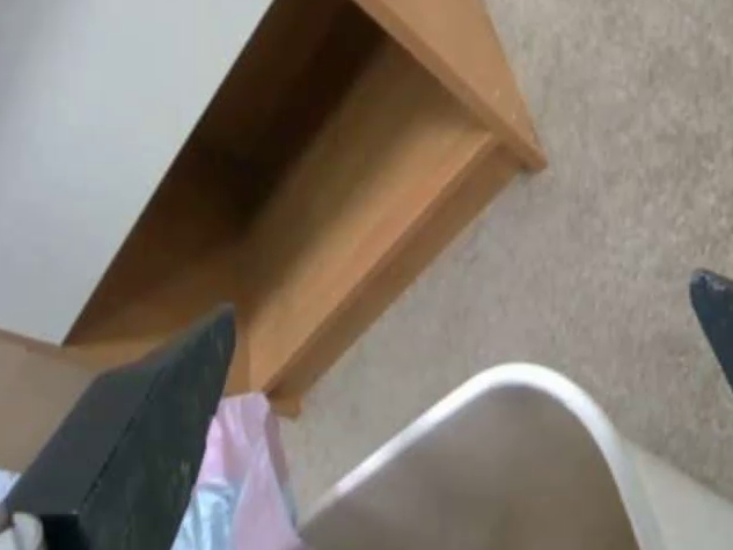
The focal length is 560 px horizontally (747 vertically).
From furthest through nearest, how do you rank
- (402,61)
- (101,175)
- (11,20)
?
(402,61)
(101,175)
(11,20)

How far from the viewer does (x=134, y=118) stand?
0.430 m

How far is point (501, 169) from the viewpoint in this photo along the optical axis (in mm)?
548

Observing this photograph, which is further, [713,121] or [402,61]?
[402,61]

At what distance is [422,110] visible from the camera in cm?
58.3

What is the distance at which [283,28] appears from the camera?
743 millimetres

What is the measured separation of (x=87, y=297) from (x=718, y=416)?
1.734 feet

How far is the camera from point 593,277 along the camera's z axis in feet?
1.562

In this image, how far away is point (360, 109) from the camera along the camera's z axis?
662 millimetres

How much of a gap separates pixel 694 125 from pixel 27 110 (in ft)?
1.662

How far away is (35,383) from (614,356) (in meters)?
1.001

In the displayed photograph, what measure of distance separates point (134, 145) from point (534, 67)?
15.32 inches

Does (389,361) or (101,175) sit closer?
(101,175)

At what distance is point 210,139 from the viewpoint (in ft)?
2.706

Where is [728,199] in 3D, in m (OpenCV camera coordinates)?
(0.280, -0.043, 0.408)

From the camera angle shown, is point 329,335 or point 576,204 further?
point 329,335

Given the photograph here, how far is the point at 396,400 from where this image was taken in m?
0.610

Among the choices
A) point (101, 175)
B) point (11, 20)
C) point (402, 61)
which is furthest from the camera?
point (402, 61)

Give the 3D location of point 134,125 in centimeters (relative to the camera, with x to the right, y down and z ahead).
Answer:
(-17.1, -8.4, 43.3)

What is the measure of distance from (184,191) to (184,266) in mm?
95

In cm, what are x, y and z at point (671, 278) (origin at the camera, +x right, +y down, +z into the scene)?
(24.2, 0.2, 42.6)

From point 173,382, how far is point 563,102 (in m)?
0.516

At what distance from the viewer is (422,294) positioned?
61.8 centimetres
